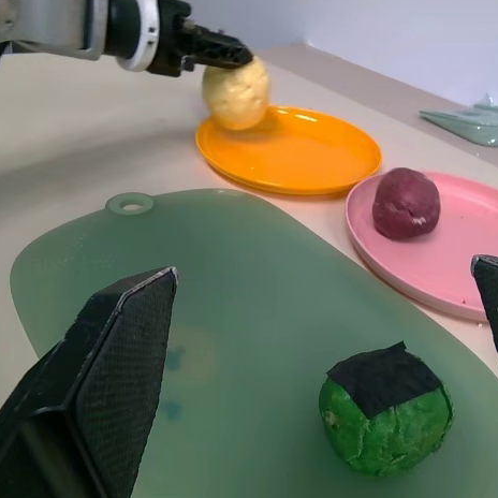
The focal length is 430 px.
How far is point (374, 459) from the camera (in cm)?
17.2
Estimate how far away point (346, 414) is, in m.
0.18
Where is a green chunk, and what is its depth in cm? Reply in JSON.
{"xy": [385, 445], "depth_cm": 16.9}
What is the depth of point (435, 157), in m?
0.51
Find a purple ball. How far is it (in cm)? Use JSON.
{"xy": [407, 207], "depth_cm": 32.3}
